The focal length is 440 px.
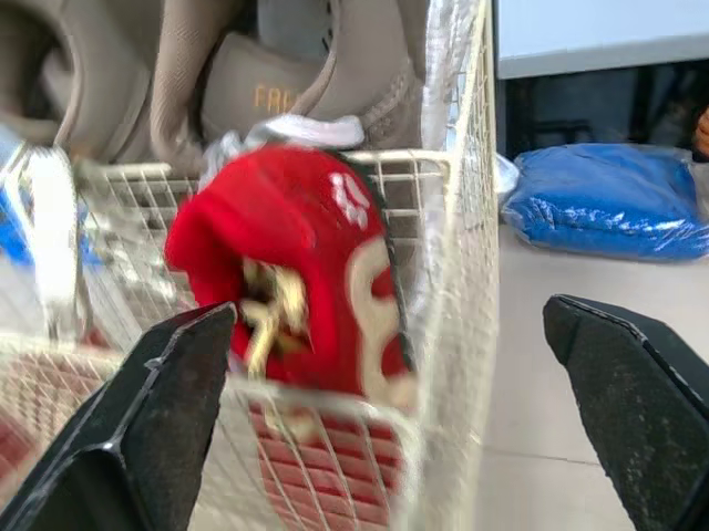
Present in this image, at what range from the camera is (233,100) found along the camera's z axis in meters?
0.156

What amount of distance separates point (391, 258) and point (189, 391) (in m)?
0.079

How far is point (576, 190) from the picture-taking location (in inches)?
14.47

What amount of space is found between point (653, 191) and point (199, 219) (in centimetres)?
39.9

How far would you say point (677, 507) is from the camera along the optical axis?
0.062 m

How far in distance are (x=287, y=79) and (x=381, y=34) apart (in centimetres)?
4.4

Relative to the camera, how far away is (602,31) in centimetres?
59.7

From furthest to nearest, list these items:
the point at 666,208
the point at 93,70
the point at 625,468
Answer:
the point at 666,208 → the point at 93,70 → the point at 625,468

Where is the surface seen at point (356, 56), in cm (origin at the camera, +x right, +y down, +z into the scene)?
(0.1, -6.4, 12.8)

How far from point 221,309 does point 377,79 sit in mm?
84

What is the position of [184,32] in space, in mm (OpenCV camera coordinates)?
(-57, -81, 144)

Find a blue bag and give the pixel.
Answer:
[608,200]

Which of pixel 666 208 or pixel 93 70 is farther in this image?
pixel 666 208

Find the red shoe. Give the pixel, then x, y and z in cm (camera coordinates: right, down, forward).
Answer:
[295, 278], at (-1.5, 0.2, 11.2)

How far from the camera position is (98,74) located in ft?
0.542

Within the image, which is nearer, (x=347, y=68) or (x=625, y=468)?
(x=625, y=468)

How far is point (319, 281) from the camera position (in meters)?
0.110

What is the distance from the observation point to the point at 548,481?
0.220m

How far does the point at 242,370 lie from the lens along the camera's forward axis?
0.410 ft
